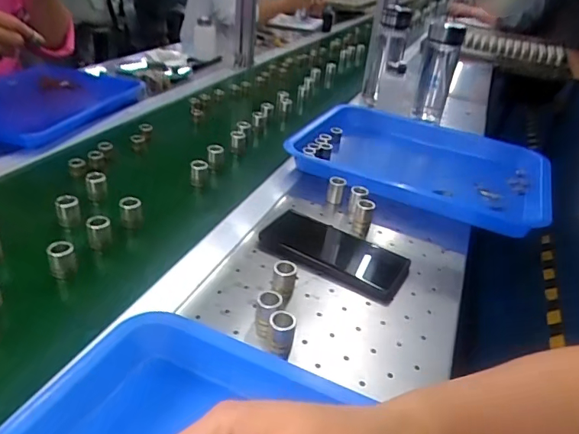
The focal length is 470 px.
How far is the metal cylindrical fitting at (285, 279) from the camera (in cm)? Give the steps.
Edge pixels: (288, 261), (283, 303)
True size: about 4.3 cm
Size in the image = sqrt((288 - 283)^2 + (303 - 261)^2) = 42 px
Depth = focal length * true size / size in the image = 470 * 4.3 / 42 = 48.1 cm
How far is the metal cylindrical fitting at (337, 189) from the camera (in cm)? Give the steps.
Edge pixels: (338, 176), (333, 205)
True size: about 4.0 cm
Size in the image = sqrt((338 - 333)^2 + (205 - 176)^2) = 29 px
Depth = focal length * true size / size in the image = 470 * 4.0 / 29 = 64.8 cm
